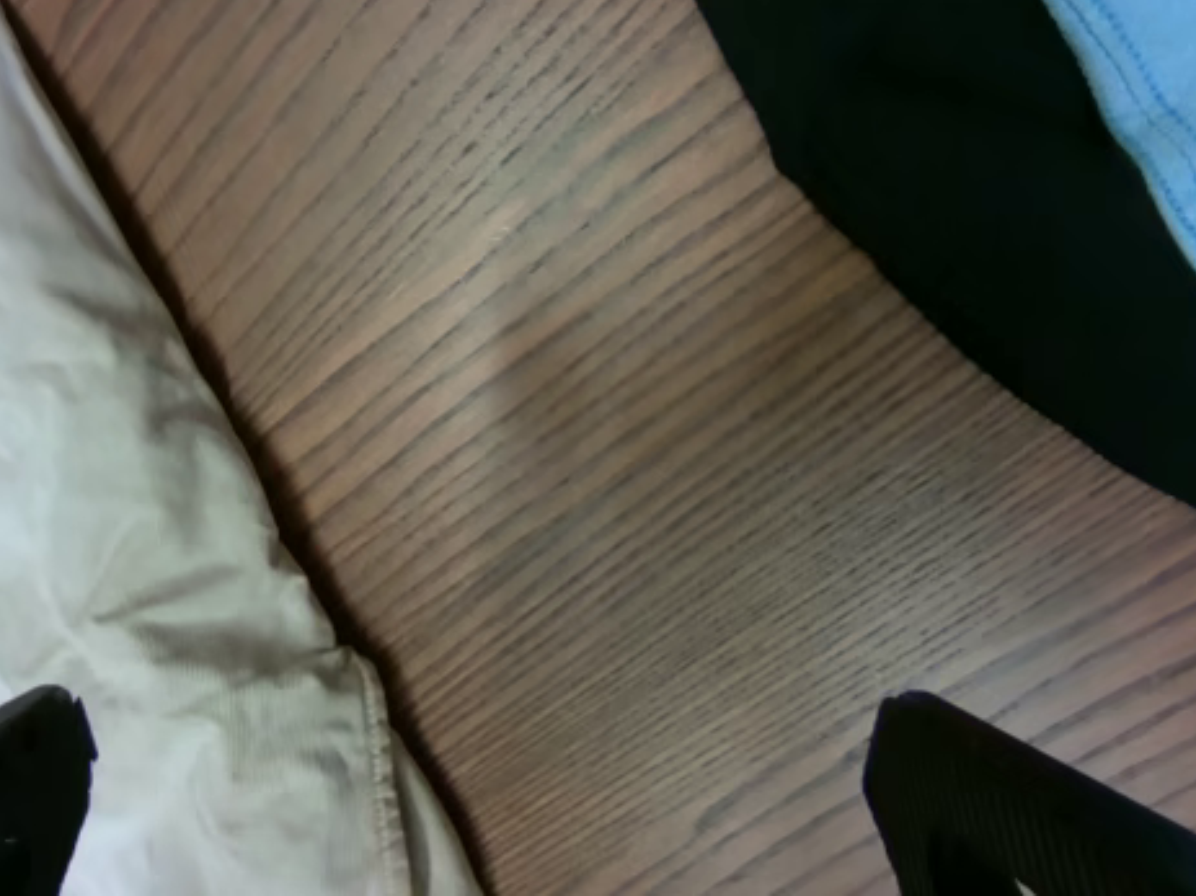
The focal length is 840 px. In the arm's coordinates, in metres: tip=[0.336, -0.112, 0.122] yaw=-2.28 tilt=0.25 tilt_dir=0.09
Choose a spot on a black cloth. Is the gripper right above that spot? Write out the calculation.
Black cloth: pixel (1003, 225)
Going straight down, the gripper lands at: (573, 437)
Offset right in the image: about 0.093 m
Offset up in the image: about 0.055 m
Image right, in the arm's axes = (cos(yaw), sin(yaw)) = (cos(-2.28), sin(-2.28)) = (-0.651, -0.759)
Image up, in the arm's axes = (-sin(yaw), cos(yaw)) = (0.759, -0.651)
Move = offset right * image right + offset up * image up = 0.093 * (-0.651, -0.759) + 0.055 * (0.759, -0.651) = (-0.019, -0.106) m
New position = tip + move = (0.336, -0.112) + (-0.019, -0.106) = (0.317, -0.218) m
Distance to move = sqrt((-0.019)^2 + (-0.106)^2) = 0.108 m
Lined up (within 0.02 m)? 0.108 >= 0.02, so no
